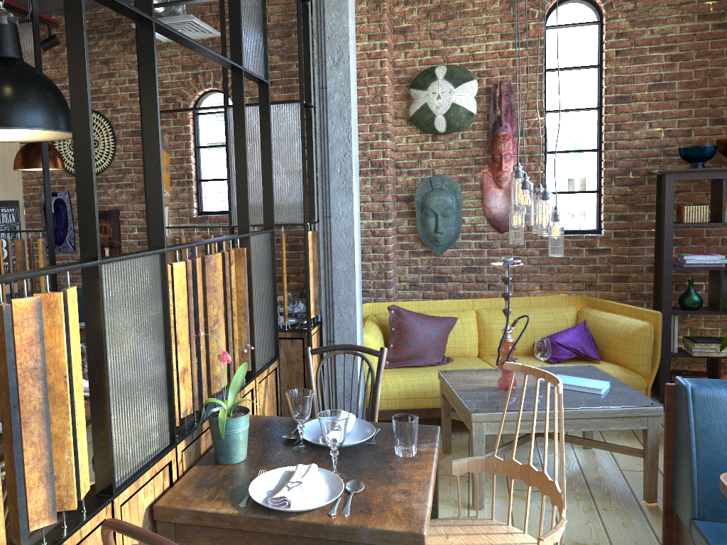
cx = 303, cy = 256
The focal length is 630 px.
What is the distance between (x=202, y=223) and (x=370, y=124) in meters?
1.75

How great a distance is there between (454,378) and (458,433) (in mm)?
703

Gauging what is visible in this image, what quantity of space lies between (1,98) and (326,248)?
6.24 ft

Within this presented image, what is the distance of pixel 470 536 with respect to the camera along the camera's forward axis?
2.04 meters

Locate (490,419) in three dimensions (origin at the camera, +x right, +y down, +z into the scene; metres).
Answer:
(0.90, 0.79, 3.02)

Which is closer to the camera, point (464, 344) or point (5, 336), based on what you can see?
point (5, 336)

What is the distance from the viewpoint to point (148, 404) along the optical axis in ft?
5.84

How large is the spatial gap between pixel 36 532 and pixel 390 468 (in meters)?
2.03

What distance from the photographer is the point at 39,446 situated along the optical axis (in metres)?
1.34

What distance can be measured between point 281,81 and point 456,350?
258cm

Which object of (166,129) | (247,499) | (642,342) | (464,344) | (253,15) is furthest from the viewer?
(166,129)

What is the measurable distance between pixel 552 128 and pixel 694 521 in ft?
10.6

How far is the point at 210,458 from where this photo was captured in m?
2.04

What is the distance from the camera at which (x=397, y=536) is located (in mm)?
1563

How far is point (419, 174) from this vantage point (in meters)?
4.96

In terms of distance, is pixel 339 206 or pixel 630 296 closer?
pixel 339 206

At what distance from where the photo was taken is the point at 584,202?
4.79m

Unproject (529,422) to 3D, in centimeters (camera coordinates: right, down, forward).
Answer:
(110, 81, 304)

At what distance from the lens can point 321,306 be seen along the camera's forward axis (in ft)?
12.6

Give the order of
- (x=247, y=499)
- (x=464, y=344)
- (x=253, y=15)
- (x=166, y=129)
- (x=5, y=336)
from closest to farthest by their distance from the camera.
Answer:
(x=5, y=336) < (x=247, y=499) < (x=253, y=15) < (x=464, y=344) < (x=166, y=129)

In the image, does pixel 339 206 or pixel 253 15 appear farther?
pixel 339 206

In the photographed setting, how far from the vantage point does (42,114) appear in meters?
2.43

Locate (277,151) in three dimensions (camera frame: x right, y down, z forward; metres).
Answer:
(-0.15, -0.58, 3.43)
